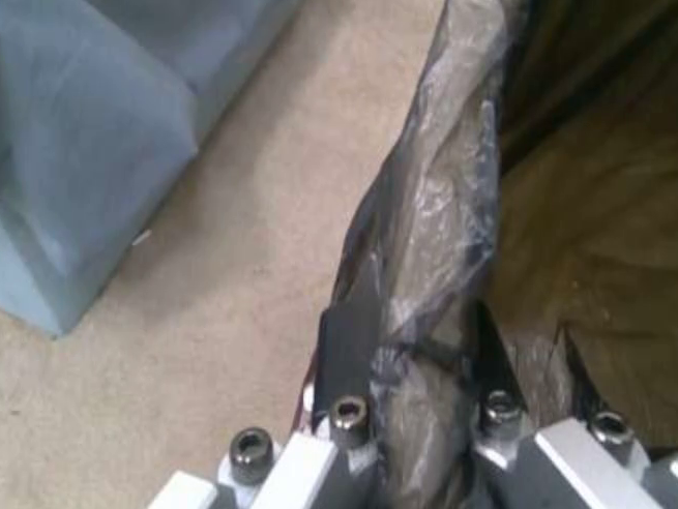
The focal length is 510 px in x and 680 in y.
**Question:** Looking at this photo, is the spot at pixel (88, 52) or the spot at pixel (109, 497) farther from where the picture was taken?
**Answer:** the spot at pixel (109, 497)

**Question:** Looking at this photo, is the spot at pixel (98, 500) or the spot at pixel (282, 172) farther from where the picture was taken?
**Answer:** the spot at pixel (282, 172)

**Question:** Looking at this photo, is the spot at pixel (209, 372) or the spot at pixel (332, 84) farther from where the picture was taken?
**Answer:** the spot at pixel (332, 84)

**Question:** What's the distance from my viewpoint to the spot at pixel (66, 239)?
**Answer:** roughly 388 millimeters

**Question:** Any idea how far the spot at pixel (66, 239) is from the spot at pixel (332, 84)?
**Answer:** roughly 419 millimeters

